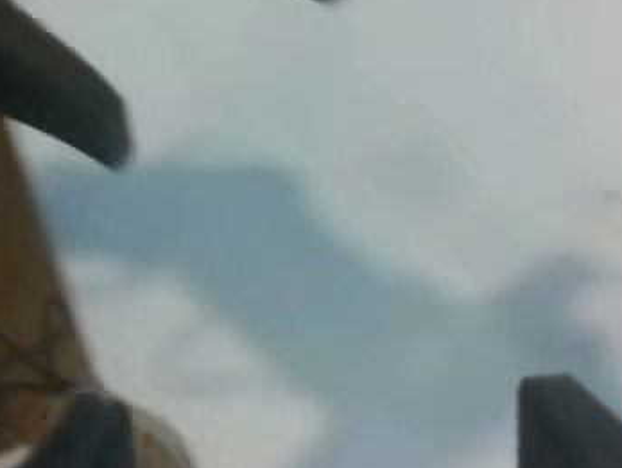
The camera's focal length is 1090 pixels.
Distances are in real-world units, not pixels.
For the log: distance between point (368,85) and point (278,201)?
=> 106 millimetres
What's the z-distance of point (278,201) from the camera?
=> 562 millimetres
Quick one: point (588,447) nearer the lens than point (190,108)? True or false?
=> true
